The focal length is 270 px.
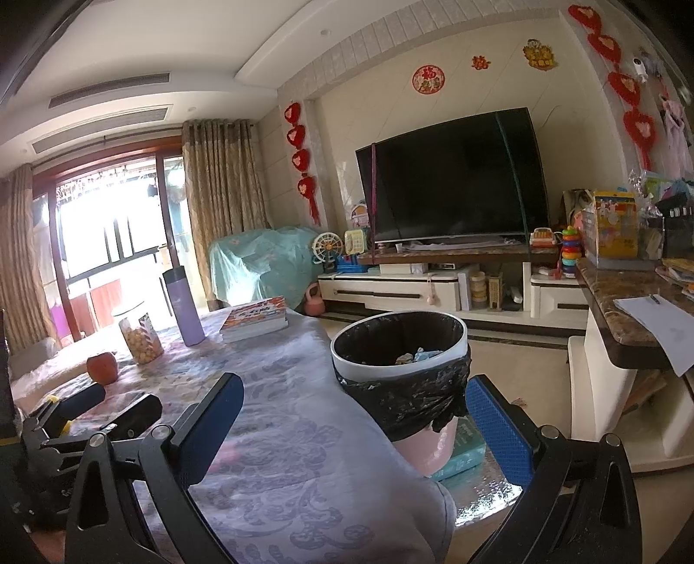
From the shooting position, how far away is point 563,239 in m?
0.900

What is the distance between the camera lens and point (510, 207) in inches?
45.69

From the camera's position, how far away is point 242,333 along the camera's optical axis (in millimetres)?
512

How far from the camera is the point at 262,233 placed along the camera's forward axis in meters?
2.241

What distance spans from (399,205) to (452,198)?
0.357m

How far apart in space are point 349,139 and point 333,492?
2.069 metres

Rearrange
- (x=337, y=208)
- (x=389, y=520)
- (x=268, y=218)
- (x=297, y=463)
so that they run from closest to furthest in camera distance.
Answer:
(x=389, y=520)
(x=297, y=463)
(x=337, y=208)
(x=268, y=218)

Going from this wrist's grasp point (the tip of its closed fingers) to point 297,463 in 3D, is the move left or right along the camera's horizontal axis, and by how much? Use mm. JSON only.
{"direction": "left", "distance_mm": 48}

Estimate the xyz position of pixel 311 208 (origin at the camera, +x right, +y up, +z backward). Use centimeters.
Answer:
(-34.0, 75.4, -210.3)

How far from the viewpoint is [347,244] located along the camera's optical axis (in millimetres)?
1894

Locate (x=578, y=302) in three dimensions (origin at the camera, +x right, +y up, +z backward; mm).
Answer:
(1024, -15, -895)

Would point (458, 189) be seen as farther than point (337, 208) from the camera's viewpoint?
No

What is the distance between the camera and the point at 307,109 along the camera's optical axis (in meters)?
1.751

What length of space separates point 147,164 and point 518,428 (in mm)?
2928

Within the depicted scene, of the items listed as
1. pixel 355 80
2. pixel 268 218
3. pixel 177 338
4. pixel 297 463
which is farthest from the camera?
pixel 268 218

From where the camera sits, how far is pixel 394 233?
5.567 feet

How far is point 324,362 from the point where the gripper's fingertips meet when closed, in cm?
23.9

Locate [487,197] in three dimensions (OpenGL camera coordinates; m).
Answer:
(0.719, 0.542, -1.223)

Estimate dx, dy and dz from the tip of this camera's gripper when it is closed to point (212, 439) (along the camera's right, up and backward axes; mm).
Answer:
(-48, -11, 57)

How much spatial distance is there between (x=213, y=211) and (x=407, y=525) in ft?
8.517

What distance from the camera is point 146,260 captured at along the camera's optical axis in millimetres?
2521

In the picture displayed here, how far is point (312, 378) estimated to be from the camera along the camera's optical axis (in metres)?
0.327

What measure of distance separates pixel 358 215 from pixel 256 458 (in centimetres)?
192.3

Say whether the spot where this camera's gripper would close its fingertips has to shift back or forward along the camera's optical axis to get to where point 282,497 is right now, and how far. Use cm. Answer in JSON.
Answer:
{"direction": "forward", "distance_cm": 2.9}

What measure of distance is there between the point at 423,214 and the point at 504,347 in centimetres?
90.3

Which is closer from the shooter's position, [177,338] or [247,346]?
[247,346]
